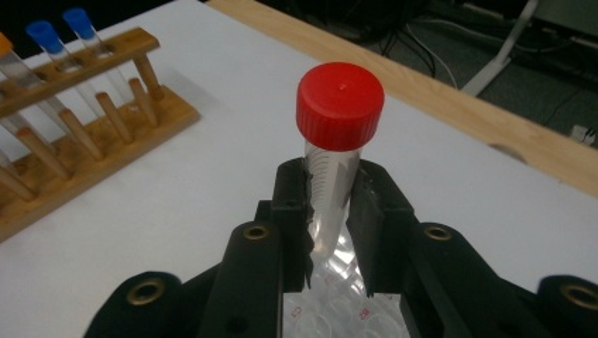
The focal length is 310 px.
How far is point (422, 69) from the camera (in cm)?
146.1
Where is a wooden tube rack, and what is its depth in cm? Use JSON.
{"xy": [158, 114], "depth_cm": 32.4}
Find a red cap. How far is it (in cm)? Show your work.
Location: (339, 92)
Endpoints: (336, 149), (342, 64)
Size in the image = √((342 - 336)² + (149 - 64)²) = 85 px
True size ≈ 1.7 cm
Distance from the camera = focal length · true size / size in the image = 310 · 1.7 / 85 = 6.2 cm
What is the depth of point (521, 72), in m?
1.445
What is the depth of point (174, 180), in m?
0.290
